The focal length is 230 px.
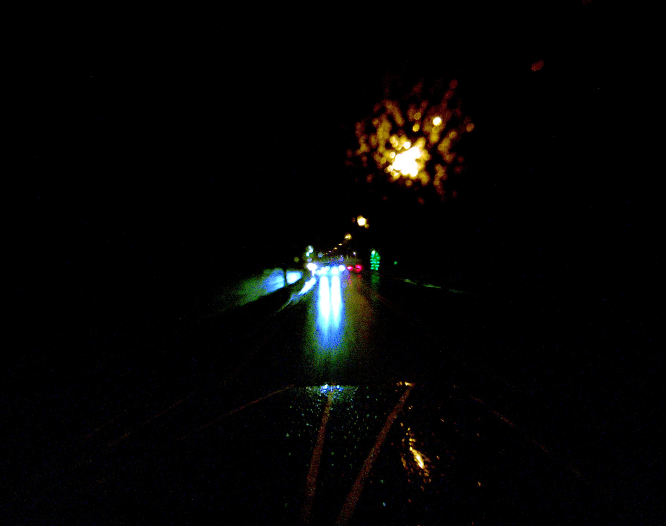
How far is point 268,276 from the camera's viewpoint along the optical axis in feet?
37.9

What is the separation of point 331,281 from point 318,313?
21.9 meters

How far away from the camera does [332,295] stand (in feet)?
40.0

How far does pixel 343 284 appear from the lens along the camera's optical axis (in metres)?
17.5

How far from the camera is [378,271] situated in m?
32.7

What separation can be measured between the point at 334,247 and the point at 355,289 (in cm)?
3660

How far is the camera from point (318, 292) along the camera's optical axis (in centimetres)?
1392

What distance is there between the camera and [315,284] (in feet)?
62.3

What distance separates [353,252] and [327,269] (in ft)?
88.7

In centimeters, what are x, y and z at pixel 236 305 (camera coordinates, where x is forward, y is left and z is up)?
(737, 308, -125)

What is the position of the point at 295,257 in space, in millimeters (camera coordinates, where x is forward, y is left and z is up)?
(20745, 3442, 746)

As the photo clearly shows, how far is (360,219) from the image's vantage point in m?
18.3

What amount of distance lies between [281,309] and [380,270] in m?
26.3

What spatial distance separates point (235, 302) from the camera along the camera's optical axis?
7.44 meters

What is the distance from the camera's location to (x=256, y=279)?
31.5ft

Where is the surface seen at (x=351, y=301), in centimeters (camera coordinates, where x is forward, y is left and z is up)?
(982, -72, -152)
